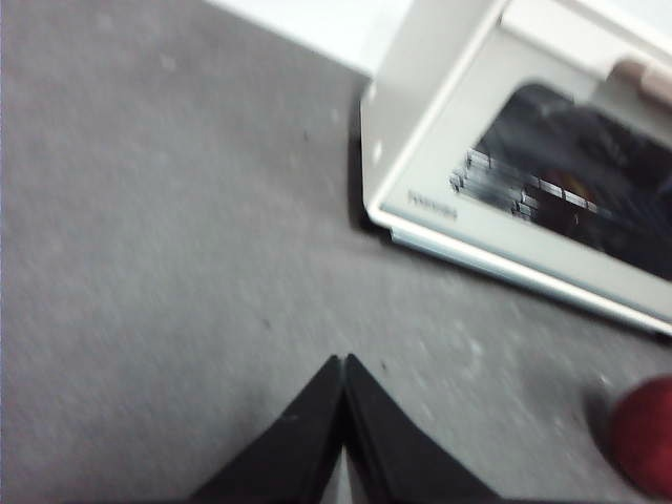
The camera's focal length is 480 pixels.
> Depth to the apple at (646, 435), please.
Approx. 29.1 cm
> Is the spot at (513, 484) more distant from the camera than 40 cm?
No
> I'm checking: the spot at (72, 389) further than 26 cm from the camera?
No
> Estimate the distance that separates the spot at (72, 389) and the apple at (646, 435).
Approx. 31.6 cm
> How far off is the spot at (635, 261) from whoever took this picture?
Approx. 38.3 cm
> For the log: distance between the spot at (635, 261) and the spot at (369, 468)?
Approx. 38.4 cm
> Seen from the camera, which is farther off, the spot at (65, 385) or the spot at (225, 16)?
The spot at (225, 16)
